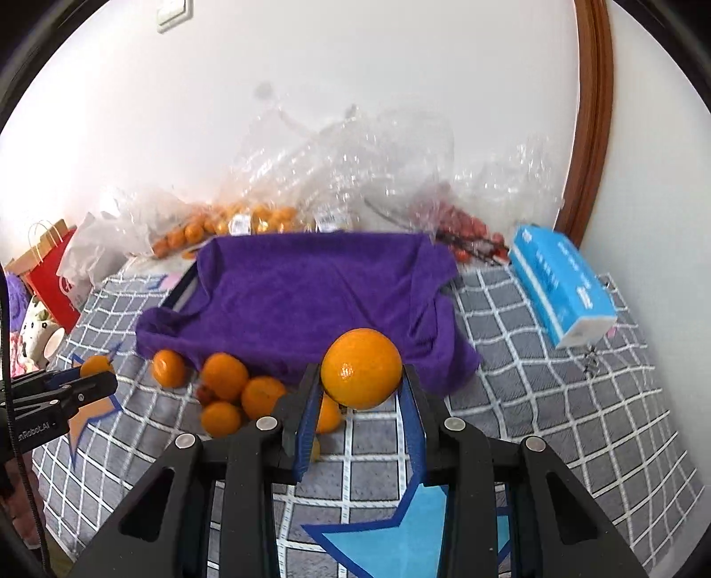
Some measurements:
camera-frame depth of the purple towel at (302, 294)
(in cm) ~32.5 cm.
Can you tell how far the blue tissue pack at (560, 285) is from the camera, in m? ~0.234 m.
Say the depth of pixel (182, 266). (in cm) ~39.3 cm.
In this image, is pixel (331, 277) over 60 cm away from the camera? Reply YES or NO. NO.
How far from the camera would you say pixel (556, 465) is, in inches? ~1.9 in.
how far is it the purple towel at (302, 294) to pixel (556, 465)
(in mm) ~306 mm.
